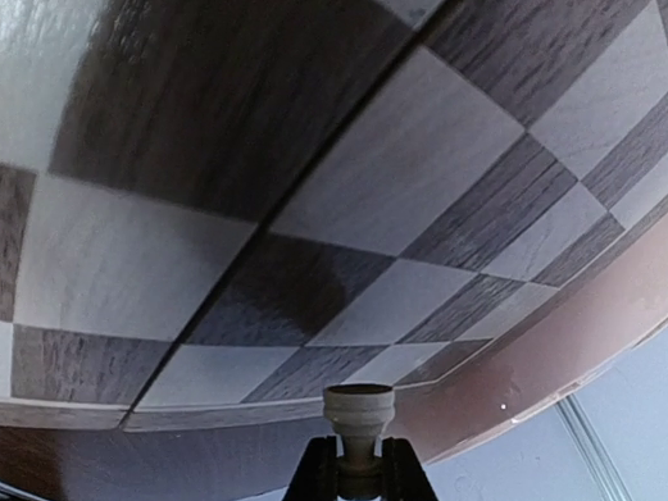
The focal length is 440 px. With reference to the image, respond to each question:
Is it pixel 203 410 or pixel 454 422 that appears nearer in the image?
pixel 203 410

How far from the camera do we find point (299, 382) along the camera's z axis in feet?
0.359

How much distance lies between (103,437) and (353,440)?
14.7 centimetres

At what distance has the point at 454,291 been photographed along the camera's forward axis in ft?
0.322

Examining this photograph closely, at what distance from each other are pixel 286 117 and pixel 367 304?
50 millimetres

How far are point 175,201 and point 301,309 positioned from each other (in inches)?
1.45

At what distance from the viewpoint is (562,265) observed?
117 millimetres

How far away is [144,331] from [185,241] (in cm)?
2.3

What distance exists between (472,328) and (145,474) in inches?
9.52

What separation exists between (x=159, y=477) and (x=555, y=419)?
0.681 meters

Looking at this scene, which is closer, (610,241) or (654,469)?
(610,241)

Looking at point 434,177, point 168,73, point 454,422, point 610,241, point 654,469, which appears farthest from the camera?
point 654,469

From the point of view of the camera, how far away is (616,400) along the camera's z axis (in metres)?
0.583

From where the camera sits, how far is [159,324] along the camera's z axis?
2.61 inches

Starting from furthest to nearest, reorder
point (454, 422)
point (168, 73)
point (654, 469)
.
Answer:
point (654, 469), point (454, 422), point (168, 73)

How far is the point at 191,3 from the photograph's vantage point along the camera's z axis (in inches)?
1.21

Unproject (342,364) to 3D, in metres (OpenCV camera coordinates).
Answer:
(0.002, 0.029, 0.109)

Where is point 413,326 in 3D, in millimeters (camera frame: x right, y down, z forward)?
(20, 19, 106)

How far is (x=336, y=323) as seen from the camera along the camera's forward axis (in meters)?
0.088

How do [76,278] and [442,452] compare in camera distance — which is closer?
[76,278]

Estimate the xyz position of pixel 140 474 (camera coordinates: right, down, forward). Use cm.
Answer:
(-12.9, 15.0, 24.4)

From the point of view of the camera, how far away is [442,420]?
0.199 meters

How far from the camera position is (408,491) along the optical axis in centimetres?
7.1
